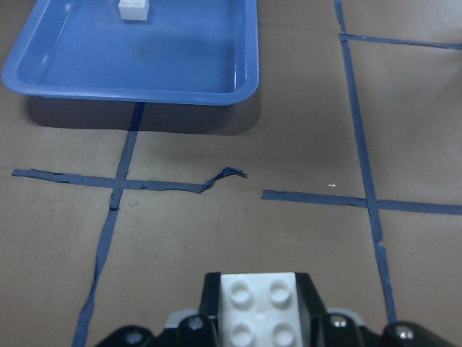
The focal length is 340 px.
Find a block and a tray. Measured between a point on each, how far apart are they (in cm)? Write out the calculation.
Block: pixel (258, 303), depth ≈ 14.1 cm
Tray: pixel (193, 53), depth ≈ 41.1 cm
Gap across the image ≈ 21.0 cm
Depth gap = 41.1 - 14.1 = 27.0 cm
Distance = √(gap across the image² + depth gap²) = √(21.0² + 27.0²) = 34.2 cm
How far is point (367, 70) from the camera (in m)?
0.411
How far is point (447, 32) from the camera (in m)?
0.455
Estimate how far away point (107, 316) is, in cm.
25.9
